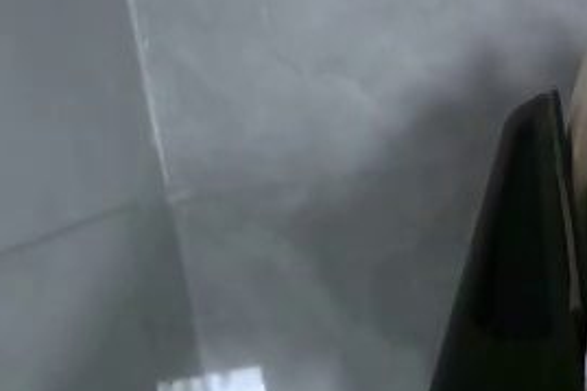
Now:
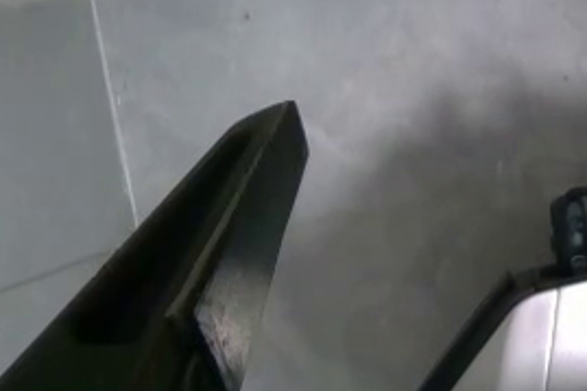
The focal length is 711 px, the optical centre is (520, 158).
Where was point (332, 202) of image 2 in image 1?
[363, 159]
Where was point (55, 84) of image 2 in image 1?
[78, 27]
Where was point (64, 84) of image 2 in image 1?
[88, 27]
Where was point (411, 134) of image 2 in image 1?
[448, 92]
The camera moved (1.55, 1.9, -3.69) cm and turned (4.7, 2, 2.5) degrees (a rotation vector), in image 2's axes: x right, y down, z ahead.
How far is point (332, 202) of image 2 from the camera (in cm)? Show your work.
In image 1: (363, 159)
Lens distortion: small
Without the rotation = (363, 159) rotated by (-4.7, -2, -2.5) degrees = (338, 225)
Disparity in y = 225 - 202 = 23 px
Pixels from centre = 225 - 158 = 67 px
Depth = (focal length · move down - pixels from centre · move ahead) / disparity = (711 · 1.9 - 67 · (-3.69)) / 23 = (1350.9 - (-247.23)) / 23 = 1598.13 / 23 = 69.5 cm
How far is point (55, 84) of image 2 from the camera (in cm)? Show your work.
In image 1: (78, 27)
Lens distortion: too large to triangulate
Depth by eye ≈ 59.1 cm
